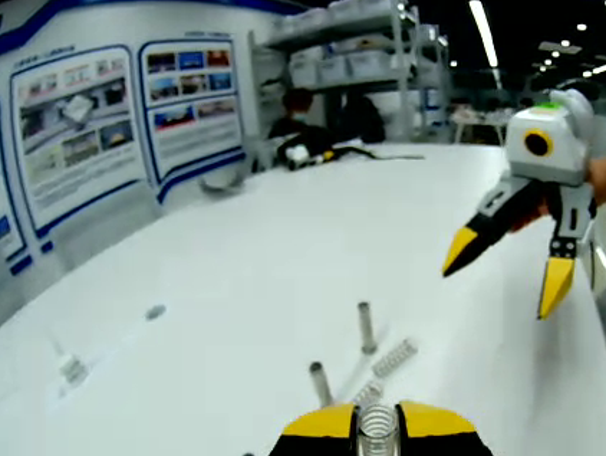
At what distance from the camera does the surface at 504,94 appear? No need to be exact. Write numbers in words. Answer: one hundred eighty-one inches
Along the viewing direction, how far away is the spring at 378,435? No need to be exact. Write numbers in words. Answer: four inches
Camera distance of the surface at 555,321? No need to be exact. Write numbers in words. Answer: nine inches
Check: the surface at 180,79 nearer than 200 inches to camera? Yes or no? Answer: yes
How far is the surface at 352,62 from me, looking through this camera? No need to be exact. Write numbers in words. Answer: ninety-three inches
